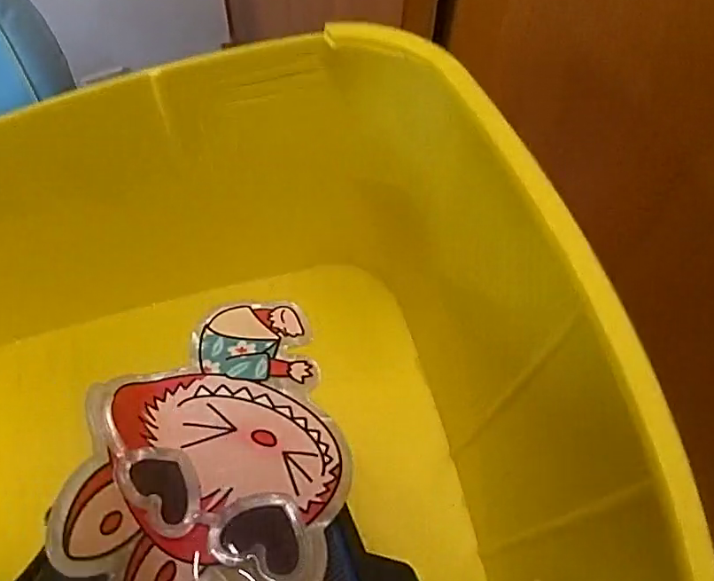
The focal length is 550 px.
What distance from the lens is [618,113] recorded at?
0.557 ft

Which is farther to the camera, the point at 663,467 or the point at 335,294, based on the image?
the point at 335,294

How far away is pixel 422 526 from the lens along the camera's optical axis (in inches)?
7.43

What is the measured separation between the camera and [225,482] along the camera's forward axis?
0.325ft

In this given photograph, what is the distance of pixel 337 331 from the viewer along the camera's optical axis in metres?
0.23

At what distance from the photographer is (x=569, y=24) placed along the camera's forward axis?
17.9 centimetres

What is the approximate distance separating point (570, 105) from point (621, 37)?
1.73 inches

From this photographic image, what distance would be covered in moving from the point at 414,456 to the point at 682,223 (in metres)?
0.13

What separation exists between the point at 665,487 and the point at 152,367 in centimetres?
19.2

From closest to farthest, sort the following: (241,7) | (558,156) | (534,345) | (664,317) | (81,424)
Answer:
(534,345), (664,317), (81,424), (558,156), (241,7)

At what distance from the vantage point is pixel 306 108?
0.553 ft

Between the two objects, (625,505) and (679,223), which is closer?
(625,505)

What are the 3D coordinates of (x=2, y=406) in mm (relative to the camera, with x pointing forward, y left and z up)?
(195, 153, -47)

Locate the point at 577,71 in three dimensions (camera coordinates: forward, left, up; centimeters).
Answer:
(18.4, -8.7, 8.5)

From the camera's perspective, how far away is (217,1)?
92.5 cm

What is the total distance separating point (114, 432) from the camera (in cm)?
9.9

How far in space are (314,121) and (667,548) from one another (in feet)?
0.51

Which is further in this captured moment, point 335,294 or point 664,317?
point 335,294

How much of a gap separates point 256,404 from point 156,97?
9.5cm

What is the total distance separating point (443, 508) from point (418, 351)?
0.214 ft

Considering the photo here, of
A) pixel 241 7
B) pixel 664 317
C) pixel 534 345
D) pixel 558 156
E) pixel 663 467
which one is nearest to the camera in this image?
pixel 663 467

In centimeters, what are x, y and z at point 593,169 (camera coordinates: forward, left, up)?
(19.5, -9.3, 4.9)

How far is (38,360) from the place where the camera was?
0.21 meters
